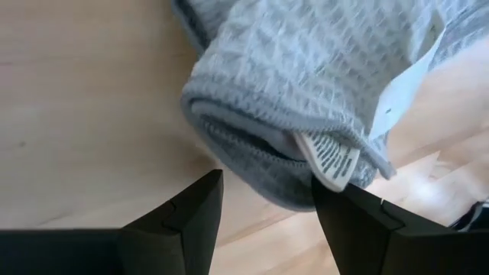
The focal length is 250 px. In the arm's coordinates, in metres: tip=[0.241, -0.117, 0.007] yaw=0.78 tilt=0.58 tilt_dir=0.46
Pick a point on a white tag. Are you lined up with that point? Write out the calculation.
White tag: pixel (330, 156)
Spot straight below the gripper: (269, 183)
Error right in the picture ≈ 0.008 m
Error up in the picture ≈ 0.025 m
Picture right, in the arm's axes = (cos(yaw), sin(yaw)) = (cos(0.78), sin(0.78)) = (0.711, 0.703)
Picture up, in the arm's axes = (-sin(yaw), cos(yaw)) = (-0.703, 0.711)
Move = error right · picture right + error up · picture up = 0.008 · (0.711, 0.703) + 0.025 · (-0.703, 0.711) = (-0.012, 0.023) m
New position = tip + move = (0.241, -0.117) + (-0.012, 0.023) = (0.229, -0.094) m
Length of the move = √((-0.012)² + 0.023²) = 0.026 m
Lined up (within 0.02 m)? 0.026 ≥ 0.02, so no
